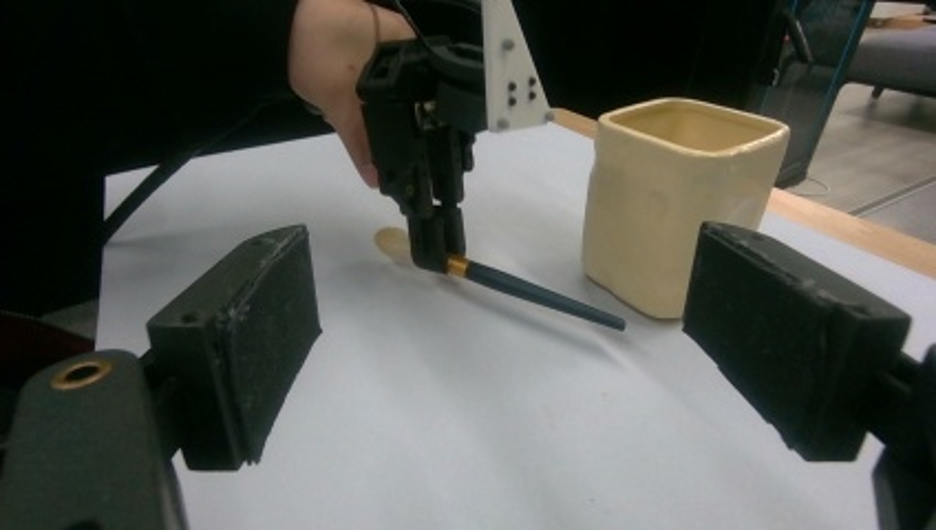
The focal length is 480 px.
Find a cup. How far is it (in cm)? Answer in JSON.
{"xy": [681, 199], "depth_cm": 24.4}
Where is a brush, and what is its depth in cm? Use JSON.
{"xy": [530, 290], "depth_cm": 29.2}
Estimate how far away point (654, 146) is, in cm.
24.6
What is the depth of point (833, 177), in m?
2.099
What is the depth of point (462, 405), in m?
0.246
